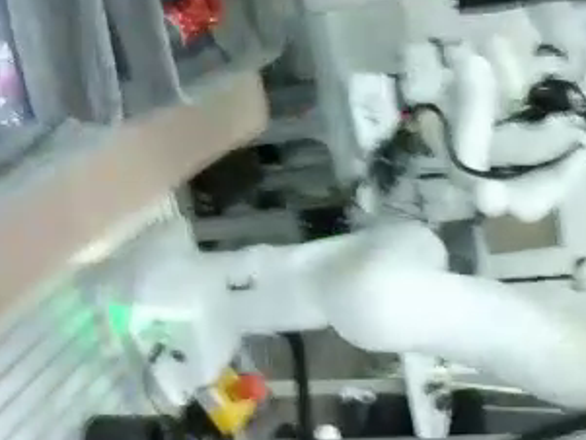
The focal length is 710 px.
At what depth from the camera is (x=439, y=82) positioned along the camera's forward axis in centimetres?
200.7

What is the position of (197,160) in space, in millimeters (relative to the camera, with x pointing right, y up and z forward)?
(-117, 72, 854)

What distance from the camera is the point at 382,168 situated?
2102 mm

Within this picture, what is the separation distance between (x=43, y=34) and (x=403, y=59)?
2.00 meters

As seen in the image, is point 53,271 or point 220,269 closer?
point 53,271

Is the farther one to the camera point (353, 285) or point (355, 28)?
point (355, 28)

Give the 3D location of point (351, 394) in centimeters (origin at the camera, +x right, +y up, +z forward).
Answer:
(18.5, -56.9, 226.1)

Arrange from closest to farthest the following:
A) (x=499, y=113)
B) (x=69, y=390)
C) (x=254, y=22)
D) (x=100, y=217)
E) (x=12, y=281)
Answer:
(x=12, y=281) < (x=100, y=217) < (x=69, y=390) < (x=254, y=22) < (x=499, y=113)

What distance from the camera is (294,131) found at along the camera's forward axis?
201.5 centimetres

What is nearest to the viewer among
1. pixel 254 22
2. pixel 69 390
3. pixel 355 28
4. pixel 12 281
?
pixel 12 281

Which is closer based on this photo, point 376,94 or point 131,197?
point 131,197

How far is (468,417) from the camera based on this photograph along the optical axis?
8.759ft

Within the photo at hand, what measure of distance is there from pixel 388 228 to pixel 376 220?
1.24m

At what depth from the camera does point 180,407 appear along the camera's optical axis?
976mm

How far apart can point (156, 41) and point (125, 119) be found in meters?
0.10

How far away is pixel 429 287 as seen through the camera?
789 mm

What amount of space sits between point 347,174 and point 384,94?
0.25m

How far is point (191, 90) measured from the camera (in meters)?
0.73

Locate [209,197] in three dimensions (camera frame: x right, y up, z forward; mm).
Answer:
(-272, 74, 2279)

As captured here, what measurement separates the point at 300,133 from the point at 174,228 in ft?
3.35

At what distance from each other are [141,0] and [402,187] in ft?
5.70

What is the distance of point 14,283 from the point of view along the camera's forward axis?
1.818 feet

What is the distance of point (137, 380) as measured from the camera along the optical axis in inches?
36.00
